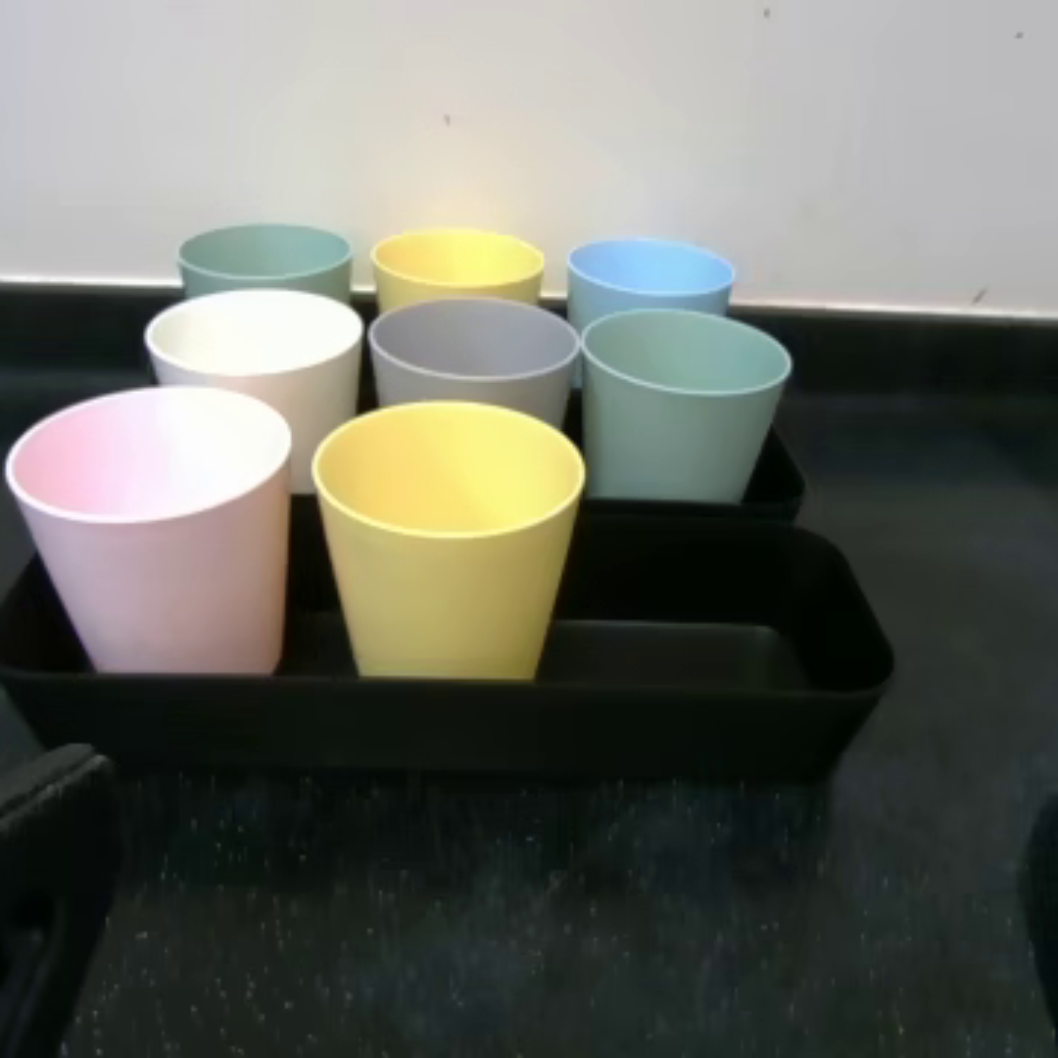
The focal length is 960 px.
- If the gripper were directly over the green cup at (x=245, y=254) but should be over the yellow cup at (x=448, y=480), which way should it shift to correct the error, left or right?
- right
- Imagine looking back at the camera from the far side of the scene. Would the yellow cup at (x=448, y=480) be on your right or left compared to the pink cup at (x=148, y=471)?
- left
